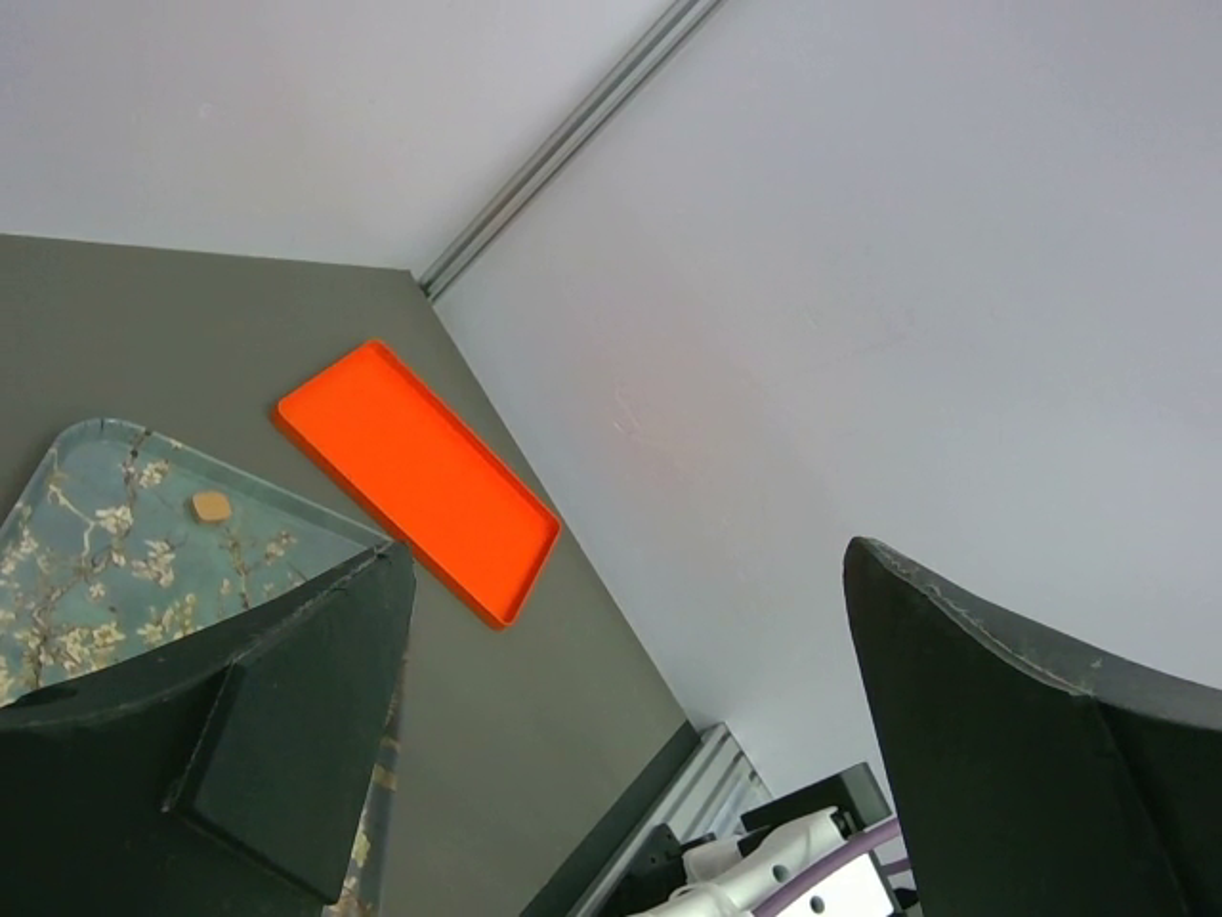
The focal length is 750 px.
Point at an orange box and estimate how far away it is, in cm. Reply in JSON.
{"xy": [363, 419], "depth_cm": 80.5}
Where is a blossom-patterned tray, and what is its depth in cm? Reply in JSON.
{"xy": [111, 572], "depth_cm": 52.7}
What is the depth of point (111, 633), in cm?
50.5
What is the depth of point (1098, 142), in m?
0.70
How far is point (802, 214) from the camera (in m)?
0.84
